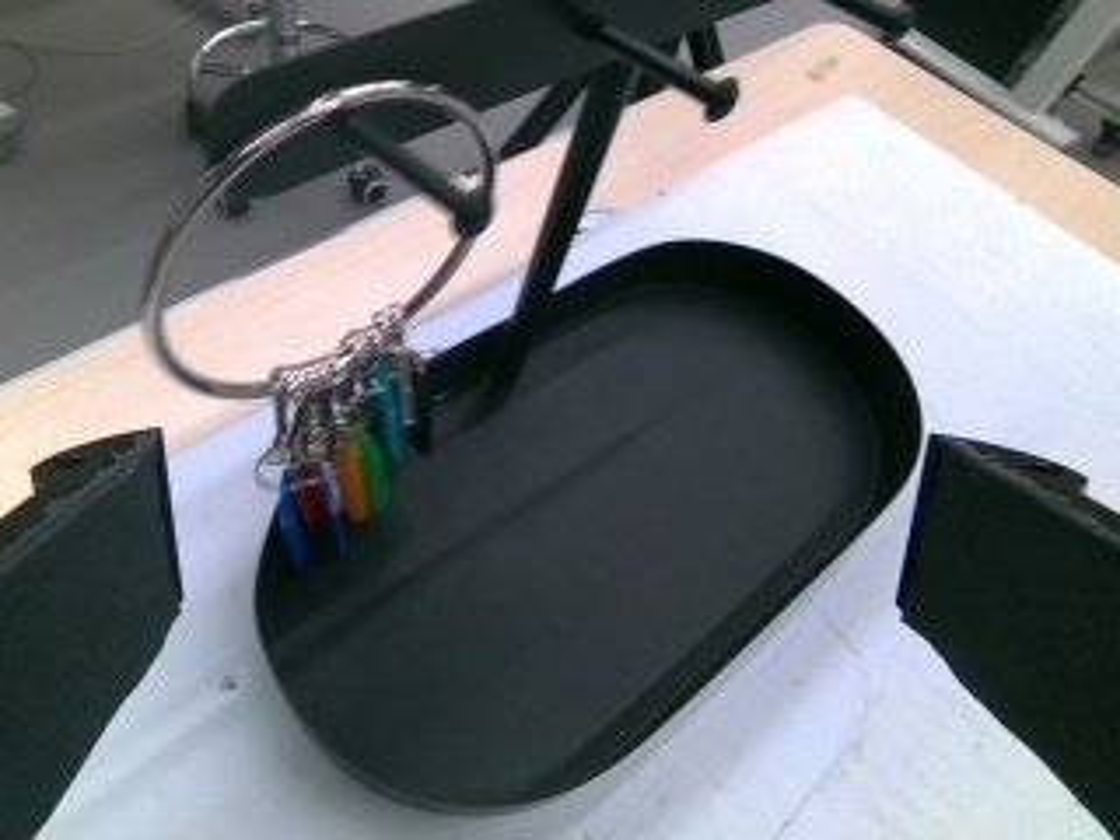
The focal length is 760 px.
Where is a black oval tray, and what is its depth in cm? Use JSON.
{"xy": [771, 579], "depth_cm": 29.9}
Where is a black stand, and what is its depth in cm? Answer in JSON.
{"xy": [561, 211], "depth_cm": 24.6}
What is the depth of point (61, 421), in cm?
32.4
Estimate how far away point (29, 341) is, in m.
1.108
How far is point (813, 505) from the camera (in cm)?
32.0
